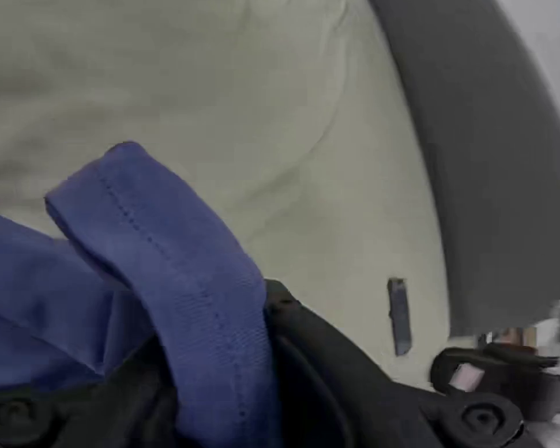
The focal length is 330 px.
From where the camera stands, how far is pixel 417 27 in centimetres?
107.5

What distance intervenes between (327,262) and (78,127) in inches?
13.23

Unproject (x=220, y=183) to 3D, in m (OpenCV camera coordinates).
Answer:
(-0.059, -0.039, 0.318)

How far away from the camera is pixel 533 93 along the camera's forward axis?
0.783 metres

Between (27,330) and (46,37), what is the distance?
227mm

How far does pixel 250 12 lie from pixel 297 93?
5.76 inches

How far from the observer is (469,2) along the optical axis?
926 millimetres

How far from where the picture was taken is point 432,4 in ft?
3.389

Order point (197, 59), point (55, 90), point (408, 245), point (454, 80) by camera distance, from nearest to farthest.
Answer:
1. point (55, 90)
2. point (197, 59)
3. point (408, 245)
4. point (454, 80)

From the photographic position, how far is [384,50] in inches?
40.11

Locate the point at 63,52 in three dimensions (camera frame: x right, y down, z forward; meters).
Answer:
(-0.180, -0.133, 0.203)

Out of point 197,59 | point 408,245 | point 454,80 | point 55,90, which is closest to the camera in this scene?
point 55,90

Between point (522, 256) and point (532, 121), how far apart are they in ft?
1.334

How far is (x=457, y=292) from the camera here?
90.4 centimetres

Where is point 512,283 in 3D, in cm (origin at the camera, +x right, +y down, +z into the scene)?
(66.5, 20.9, 80.2)

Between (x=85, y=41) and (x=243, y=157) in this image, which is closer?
(x=85, y=41)

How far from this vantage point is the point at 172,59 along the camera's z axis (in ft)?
0.967

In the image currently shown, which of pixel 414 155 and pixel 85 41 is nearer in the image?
pixel 85 41

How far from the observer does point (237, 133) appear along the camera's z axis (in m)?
0.350

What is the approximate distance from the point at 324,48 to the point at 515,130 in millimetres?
697

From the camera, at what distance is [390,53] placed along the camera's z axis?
1087 millimetres

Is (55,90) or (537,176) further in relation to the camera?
(537,176)

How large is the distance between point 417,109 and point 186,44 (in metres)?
0.981
